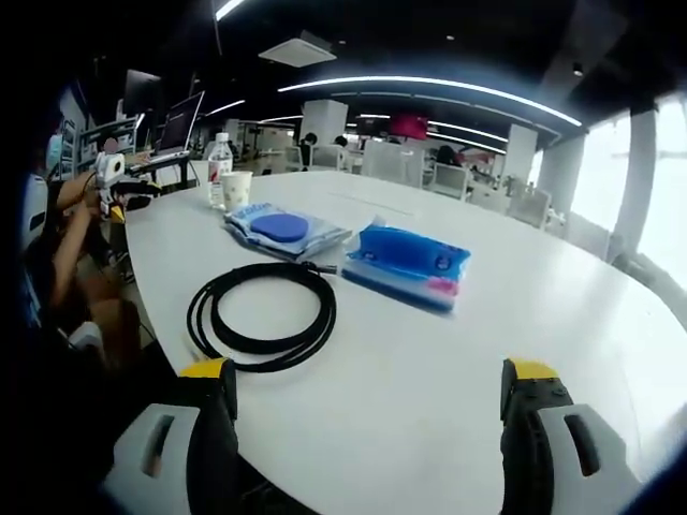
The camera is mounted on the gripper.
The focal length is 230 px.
Input: Is the counter at (450, 365) nearer to the point the photo was taken from than point (253, 416)? Answer yes or no.
Output: no
Input: In this picture, how far from the camera is point (454, 92)? Reply in plain English.
Output: 3434 millimeters, roughly.
Input: Measure point (542, 209) to the counter at (450, 365), straight line. Reply in plain English.
Output: About 2618 millimeters, straight-line.
Input: What's the range from the camera to point (248, 191)? Reply in plain English.
Output: About 429 millimeters from the camera.
Input: Which of these is closer to the viewer: point (449, 424) or point (542, 209)? Reply in plain English.
Output: Point (449, 424) is nearer.
Input: how far away is point (327, 361) from the camera in this shot
Reply in plain English.
Output: The depth is 161 millimeters.
Input: Check whether the distance from the camera to point (492, 193) exceeds 1000 millimeters. Answer yes or no.
Output: yes
